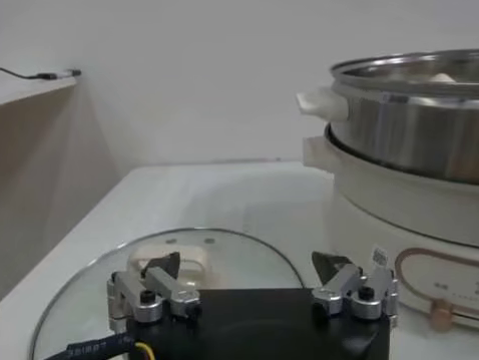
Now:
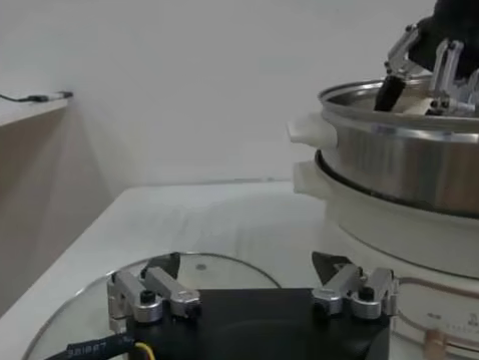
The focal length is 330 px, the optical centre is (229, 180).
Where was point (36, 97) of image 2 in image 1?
[45, 75]
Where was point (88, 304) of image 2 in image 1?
[99, 274]
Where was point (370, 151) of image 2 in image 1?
[381, 121]
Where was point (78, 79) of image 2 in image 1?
[87, 57]
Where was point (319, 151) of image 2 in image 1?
[329, 125]
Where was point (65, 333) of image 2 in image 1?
[78, 301]
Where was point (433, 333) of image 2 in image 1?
[439, 303]
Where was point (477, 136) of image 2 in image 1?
out of view
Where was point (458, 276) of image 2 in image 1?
[466, 246]
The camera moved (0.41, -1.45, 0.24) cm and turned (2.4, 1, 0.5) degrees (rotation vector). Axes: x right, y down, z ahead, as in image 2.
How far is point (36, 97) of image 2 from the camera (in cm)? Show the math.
Match in image 1: (45, 75)
Lens distortion: small
Without the rotation = (45, 75) rotated by (-2.4, -1, -0.5) degrees = (39, 91)
Parallax in y = 91 − 97 = -6 px, too small to triangulate
Depth by eye ≈ 64.3 cm
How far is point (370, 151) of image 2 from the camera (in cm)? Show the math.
Match in image 1: (381, 121)
Lens distortion: small
Without the rotation = (381, 121) rotated by (-2.4, -1, -0.5) degrees = (373, 134)
Parallax in y = 134 − 151 = -17 px
Pixels from centre = 134 − 180 = -46 px
Depth = (focal length × move down − pixels from centre × move ahead) ÷ parallax = (330 × (-1.45) − (-46) × 0.24) ÷ (-17) = (-478.5 − (-11.04)) ÷ (-17) = -467.46 ÷ (-17) = 27.5 cm
